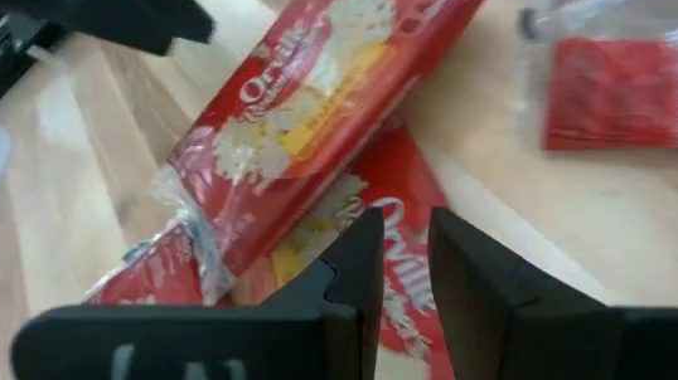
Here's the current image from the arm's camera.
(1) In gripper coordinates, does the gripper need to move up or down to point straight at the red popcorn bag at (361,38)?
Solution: Move the gripper up.
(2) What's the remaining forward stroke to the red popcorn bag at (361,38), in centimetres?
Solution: Approx. 7.0 centimetres.
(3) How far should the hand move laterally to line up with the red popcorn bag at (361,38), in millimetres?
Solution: From here, 13 millimetres to the left.
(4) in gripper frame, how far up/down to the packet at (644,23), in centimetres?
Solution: Go 4.8 centimetres up.
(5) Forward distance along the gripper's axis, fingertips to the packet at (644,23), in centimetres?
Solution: Approx. 7.4 centimetres.
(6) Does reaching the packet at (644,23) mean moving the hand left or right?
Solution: Right for the packet at (644,23).
